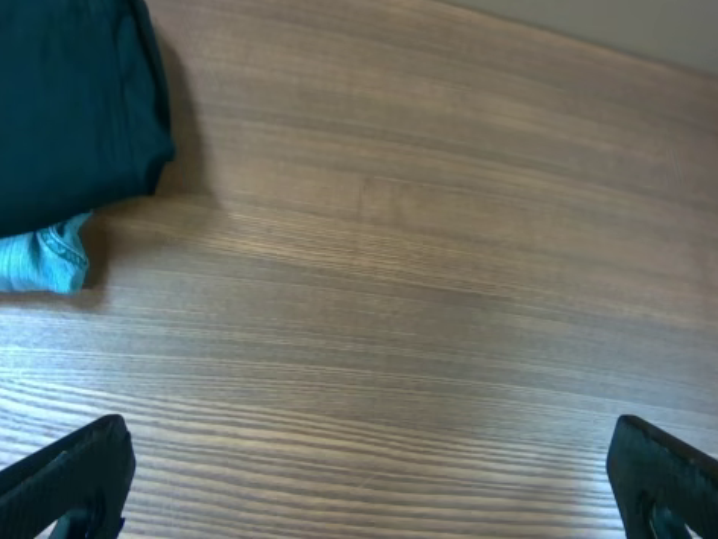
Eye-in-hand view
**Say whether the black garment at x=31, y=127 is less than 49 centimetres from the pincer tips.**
Yep

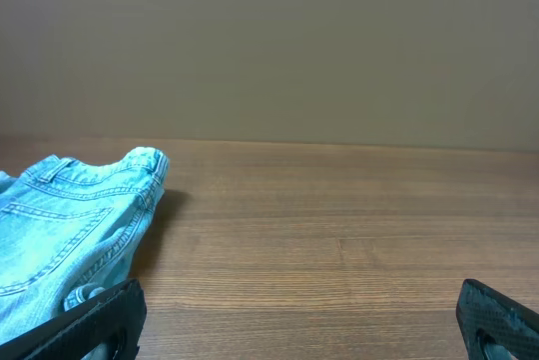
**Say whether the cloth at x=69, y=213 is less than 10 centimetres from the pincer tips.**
Nope

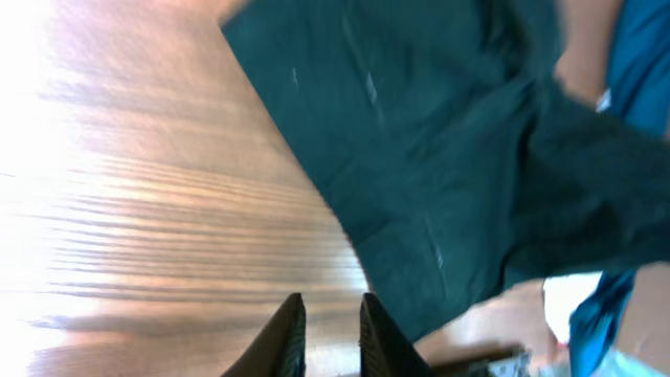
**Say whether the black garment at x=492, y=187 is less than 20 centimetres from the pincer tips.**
Nope

